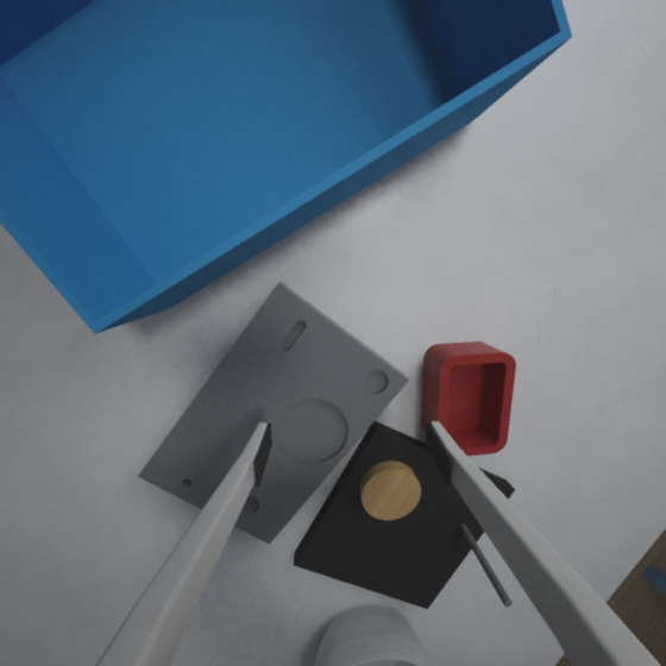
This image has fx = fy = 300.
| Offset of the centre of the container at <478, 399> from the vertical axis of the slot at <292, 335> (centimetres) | 13.4 centimetres |
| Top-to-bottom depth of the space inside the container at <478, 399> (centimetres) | 2.2 centimetres |
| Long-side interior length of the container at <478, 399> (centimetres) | 6.4 centimetres |
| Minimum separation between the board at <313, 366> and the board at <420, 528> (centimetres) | 0.7 centimetres |
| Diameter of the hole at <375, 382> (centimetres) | 1.8 centimetres |
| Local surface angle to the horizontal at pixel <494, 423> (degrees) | 89° |
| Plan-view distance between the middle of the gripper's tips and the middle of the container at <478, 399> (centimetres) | 9.3 centimetres |
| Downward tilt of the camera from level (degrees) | 76° |
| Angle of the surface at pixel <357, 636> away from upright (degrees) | 8° |
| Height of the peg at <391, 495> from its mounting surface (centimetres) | 0.9 centimetres |
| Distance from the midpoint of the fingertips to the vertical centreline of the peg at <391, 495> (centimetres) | 9.1 centimetres |
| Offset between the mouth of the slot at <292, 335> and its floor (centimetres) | 0.6 centimetres |
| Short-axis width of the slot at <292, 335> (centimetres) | 0.7 centimetres |
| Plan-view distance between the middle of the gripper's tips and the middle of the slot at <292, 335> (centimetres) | 5.3 centimetres |
